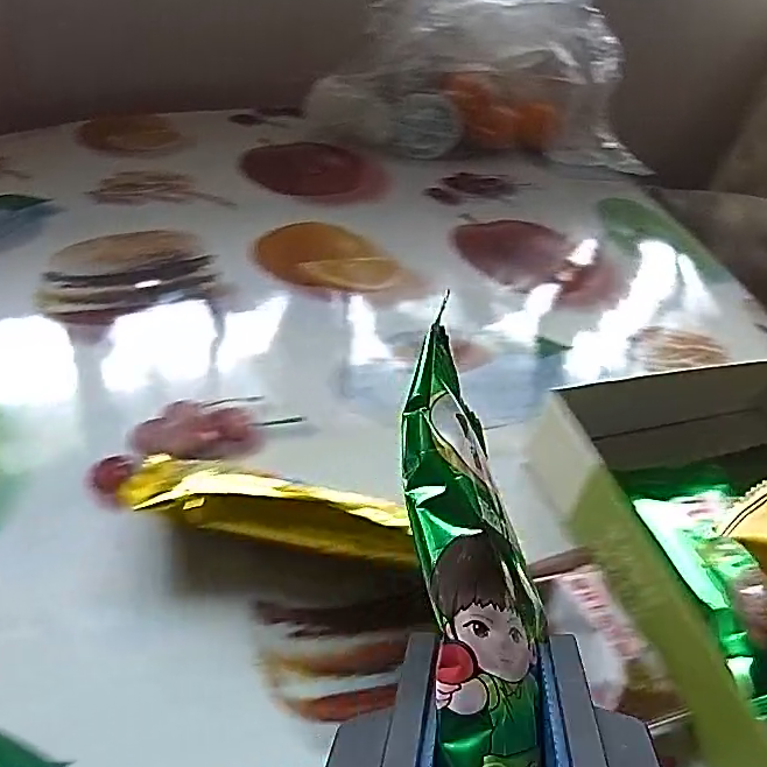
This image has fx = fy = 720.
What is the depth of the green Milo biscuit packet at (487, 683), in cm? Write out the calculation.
Physical size ≈ 1.6 cm
Endpoints: (434, 688), (541, 678)
Size in the image = √((541 - 434)² + (688 - 678)²) = 107 px
Distance from the camera = focal length · physical size / size in the image = 720 · 1.6 / 107 = 10.8 cm
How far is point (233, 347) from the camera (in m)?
0.30
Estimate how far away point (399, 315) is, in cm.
33.8
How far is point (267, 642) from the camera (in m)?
0.21
